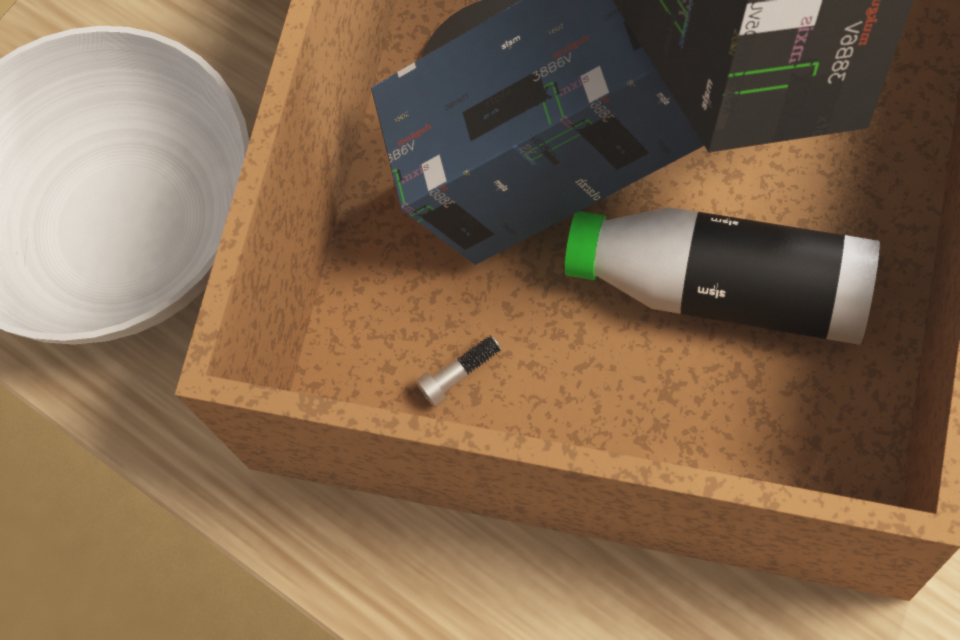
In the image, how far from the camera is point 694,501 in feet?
1.91

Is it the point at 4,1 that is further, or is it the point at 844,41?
the point at 4,1

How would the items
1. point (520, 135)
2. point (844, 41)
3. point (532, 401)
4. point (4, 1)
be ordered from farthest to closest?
point (4, 1), point (532, 401), point (520, 135), point (844, 41)

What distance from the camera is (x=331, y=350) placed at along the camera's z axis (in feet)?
2.40

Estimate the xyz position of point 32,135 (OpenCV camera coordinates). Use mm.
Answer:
(-220, -91, 766)

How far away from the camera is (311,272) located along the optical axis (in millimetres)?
727

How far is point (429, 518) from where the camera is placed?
27.66 inches

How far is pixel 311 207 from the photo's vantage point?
70.8cm

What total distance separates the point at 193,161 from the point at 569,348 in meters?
0.21

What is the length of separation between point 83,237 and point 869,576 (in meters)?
0.40

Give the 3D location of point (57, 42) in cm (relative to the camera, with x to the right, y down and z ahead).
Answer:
(-20.1, -13.2, 74.2)

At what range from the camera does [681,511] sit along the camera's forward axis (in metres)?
0.60

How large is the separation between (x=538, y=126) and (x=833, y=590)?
0.778 feet

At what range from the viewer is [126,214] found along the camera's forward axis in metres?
0.77

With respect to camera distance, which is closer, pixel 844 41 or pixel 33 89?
pixel 844 41

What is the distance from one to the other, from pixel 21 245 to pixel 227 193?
0.348 feet

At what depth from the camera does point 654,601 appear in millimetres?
680
